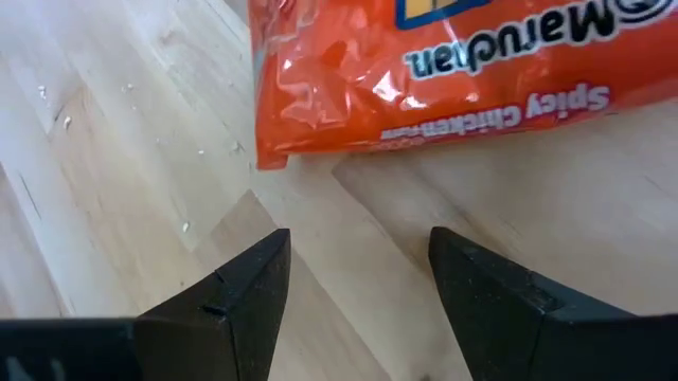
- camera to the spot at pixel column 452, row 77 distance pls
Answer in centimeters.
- The camera is 9 cm from the spot at pixel column 452, row 77.
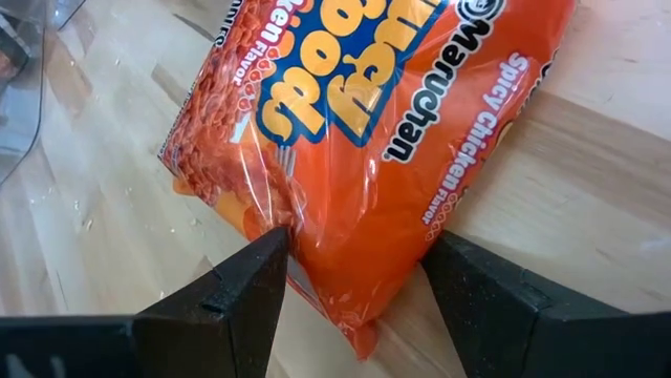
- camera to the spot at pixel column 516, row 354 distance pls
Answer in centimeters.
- The camera is 7 cm from the spot at pixel column 516, row 354.
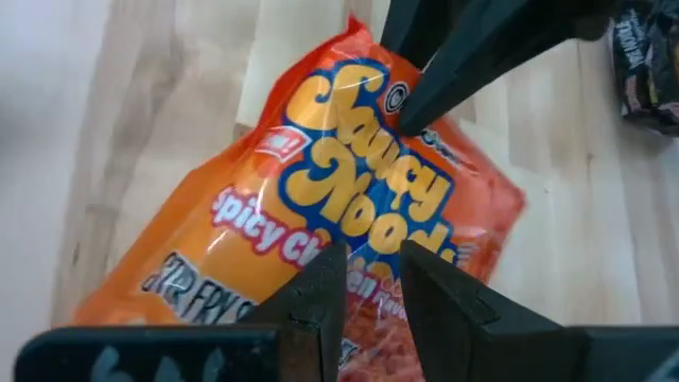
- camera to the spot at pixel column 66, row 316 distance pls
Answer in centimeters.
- The camera is 11 cm from the spot at pixel column 66, row 316.
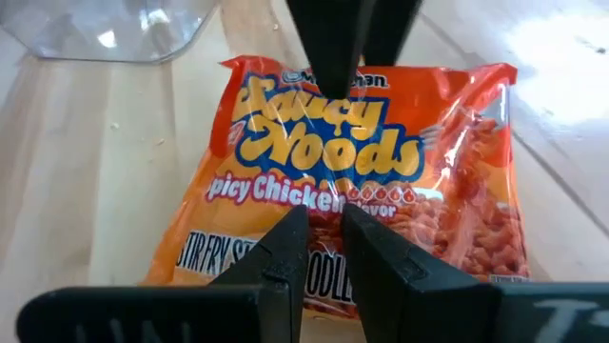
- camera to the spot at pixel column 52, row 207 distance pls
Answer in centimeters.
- The camera is 12 cm from the spot at pixel column 52, row 207.
